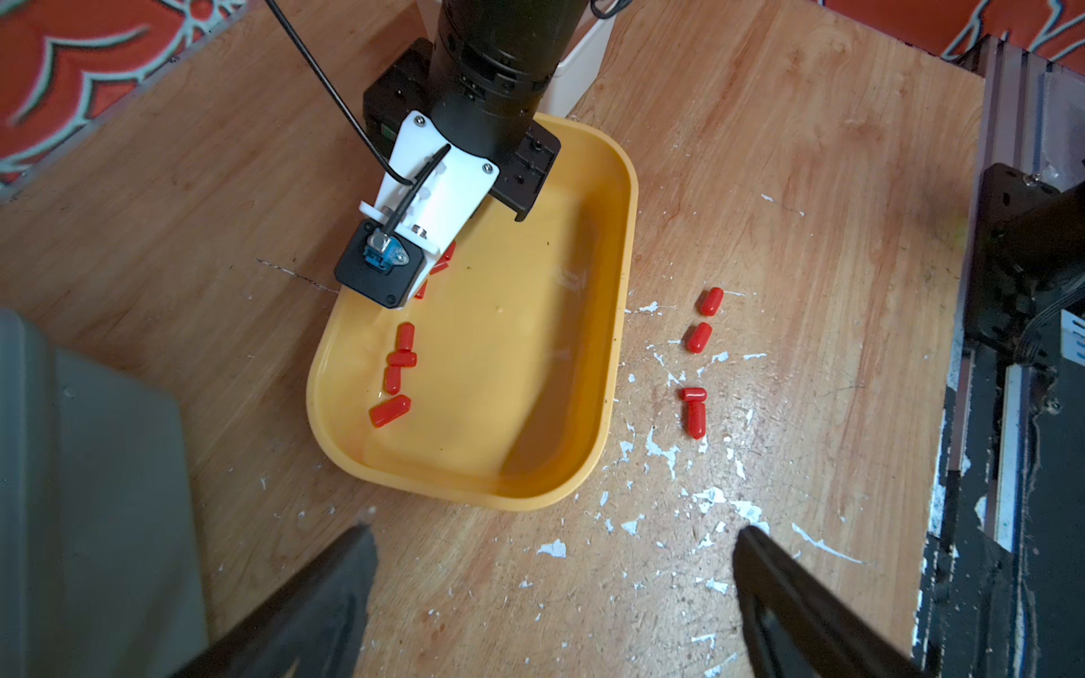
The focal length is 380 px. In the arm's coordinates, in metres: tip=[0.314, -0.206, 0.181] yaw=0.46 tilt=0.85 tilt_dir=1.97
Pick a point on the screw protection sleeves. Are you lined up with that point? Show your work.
Screw protection sleeves: pixel (400, 359)
Where the gripper would land if it went straight down: (529, 512)
Offset right in the image ~ -0.093 m
Offset up in the image ~ 0.094 m
Image right, in the arm's axes = (cos(yaw), sin(yaw)) = (cos(0.46), sin(0.46)) = (0.896, 0.444)
Image up, in the arm's axes = (-sin(yaw), cos(yaw)) = (-0.444, 0.896)
Move = offset right * image right + offset up * image up = -0.093 * (0.896, 0.444) + 0.094 * (-0.444, 0.896) = (-0.125, 0.043) m
Goal = tip + move = (0.314, -0.206) + (-0.125, 0.043) = (0.189, -0.163) m
Length of the move = sqrt((-0.125)**2 + 0.043**2) = 0.132 m
Lined up (within 0.02 m)? 0.132 >= 0.02, so no
